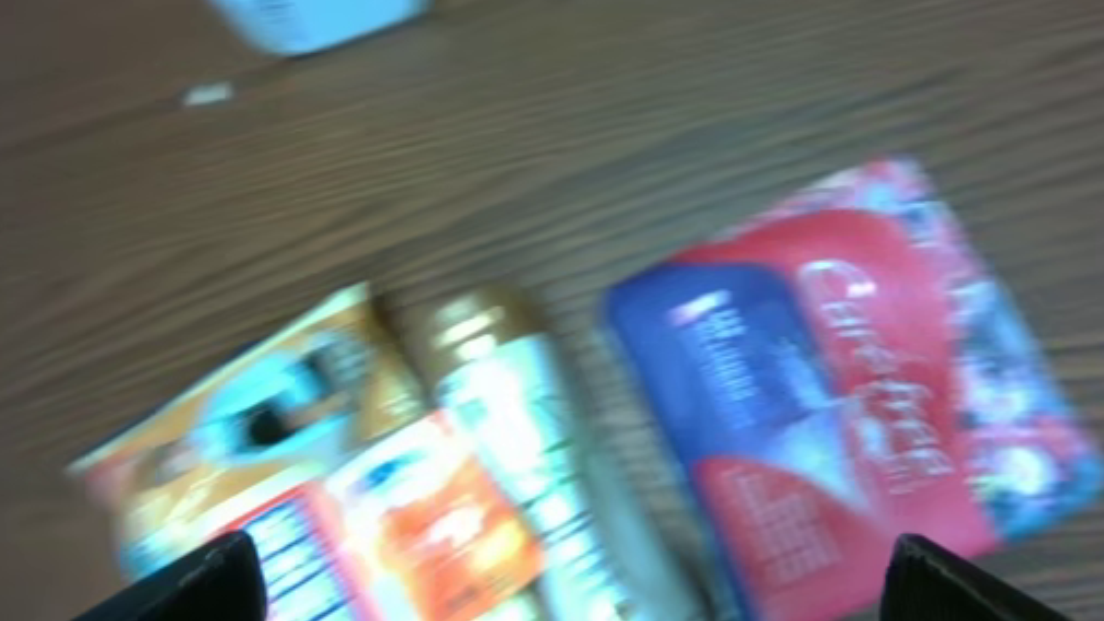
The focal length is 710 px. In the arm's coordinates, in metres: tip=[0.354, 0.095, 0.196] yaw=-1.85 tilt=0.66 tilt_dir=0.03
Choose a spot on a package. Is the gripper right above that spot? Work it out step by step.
Package: at (868, 423)
Spot straight below the gripper: (673, 499)
Gap right in the picture: about 0.064 m
Gap up in the picture: about 0.025 m
Picture right, in the arm's axes = (cos(yaw), sin(yaw)) = (cos(-1.85), sin(-1.85)) = (-0.276, -0.961)
Picture up, in the arm's axes = (-sin(yaw), cos(yaw)) = (0.961, -0.276)
Move = gap right * picture right + gap up * picture up = 0.064 * (-0.276, -0.961) + 0.025 * (0.961, -0.276) = (0.006, -0.068) m
Target = tip + move = (0.354, 0.095) + (0.006, -0.068) = (0.360, 0.027) m
Distance to move = sqrt(0.006^2 + (-0.068)^2) = 0.068 m
Lined up (within 0.02 m)? 0.068 >= 0.02, so no
